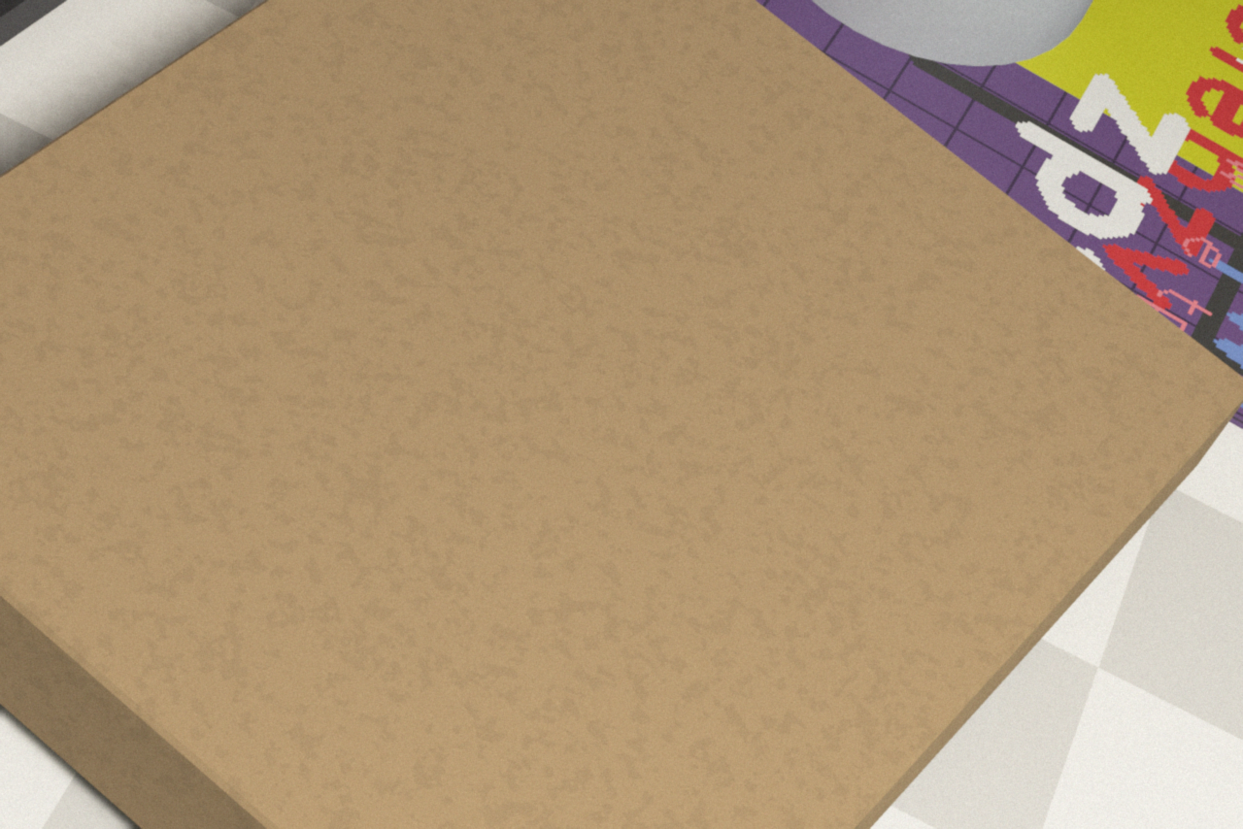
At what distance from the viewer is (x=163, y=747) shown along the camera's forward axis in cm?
42.8

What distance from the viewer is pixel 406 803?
0.430 m

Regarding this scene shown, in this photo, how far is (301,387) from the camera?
46.8 cm

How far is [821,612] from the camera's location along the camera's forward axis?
47.1cm

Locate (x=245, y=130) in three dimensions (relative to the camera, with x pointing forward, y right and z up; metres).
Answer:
(0.495, -0.058, 0.044)

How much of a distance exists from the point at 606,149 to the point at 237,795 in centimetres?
13.9

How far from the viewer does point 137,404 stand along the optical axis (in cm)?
45.7

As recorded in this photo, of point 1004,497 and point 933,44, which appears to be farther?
point 933,44

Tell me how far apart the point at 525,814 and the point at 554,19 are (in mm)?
152

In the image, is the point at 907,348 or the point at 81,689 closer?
the point at 81,689

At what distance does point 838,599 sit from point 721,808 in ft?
0.142

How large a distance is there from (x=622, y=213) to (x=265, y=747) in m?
0.119

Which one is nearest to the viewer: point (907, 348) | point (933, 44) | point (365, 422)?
point (365, 422)

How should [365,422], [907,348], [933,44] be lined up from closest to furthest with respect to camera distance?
[365,422] → [907,348] → [933,44]

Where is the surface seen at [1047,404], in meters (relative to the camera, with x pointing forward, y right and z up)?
(0.510, 0.067, 0.002)

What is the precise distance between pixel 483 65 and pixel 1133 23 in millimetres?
152

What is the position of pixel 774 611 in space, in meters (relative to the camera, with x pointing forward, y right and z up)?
(0.468, 0.022, -0.029)

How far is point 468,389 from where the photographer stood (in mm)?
477

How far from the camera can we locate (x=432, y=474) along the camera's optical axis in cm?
46.5

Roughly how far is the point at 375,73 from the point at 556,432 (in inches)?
2.84

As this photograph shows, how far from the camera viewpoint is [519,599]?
1.496ft

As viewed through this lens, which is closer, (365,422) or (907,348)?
(365,422)

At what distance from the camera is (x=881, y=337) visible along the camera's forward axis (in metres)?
0.508
